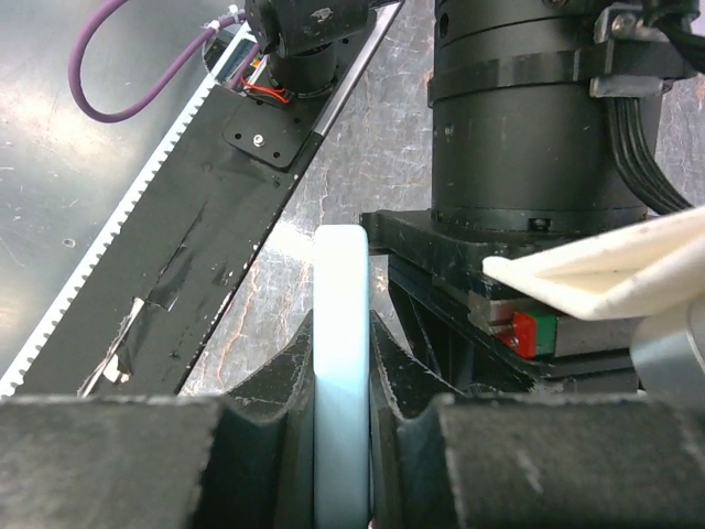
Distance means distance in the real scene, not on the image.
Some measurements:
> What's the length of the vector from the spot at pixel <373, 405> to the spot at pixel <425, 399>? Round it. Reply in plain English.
The vector from the spot at pixel <373, 405> to the spot at pixel <425, 399> has a length of 1cm.
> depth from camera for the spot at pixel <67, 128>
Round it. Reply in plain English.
The distance between the lens and the spot at pixel <67, 128> is 39cm.
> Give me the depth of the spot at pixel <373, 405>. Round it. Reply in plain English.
Measured from the camera, the spot at pixel <373, 405> is 8cm away.
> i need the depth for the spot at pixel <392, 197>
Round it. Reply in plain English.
In camera coordinates, the spot at pixel <392, 197> has a depth of 40cm.
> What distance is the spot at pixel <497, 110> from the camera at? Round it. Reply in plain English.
In this image, the depth of the spot at pixel <497, 110> is roughly 10cm.
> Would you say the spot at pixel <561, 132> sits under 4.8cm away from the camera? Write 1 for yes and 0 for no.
0
